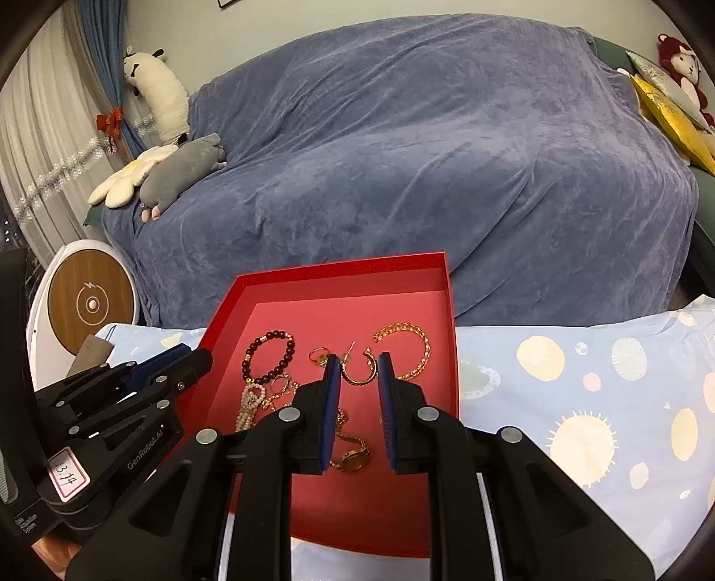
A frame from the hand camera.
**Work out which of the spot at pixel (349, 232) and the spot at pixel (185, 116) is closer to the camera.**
spot at pixel (349, 232)

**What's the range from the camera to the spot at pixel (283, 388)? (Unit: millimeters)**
239

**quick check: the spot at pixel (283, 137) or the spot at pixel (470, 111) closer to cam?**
spot at pixel (470, 111)

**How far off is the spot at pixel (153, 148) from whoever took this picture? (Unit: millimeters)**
1025

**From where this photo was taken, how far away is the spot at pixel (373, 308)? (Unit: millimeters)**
283

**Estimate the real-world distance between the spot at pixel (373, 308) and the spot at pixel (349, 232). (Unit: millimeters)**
394

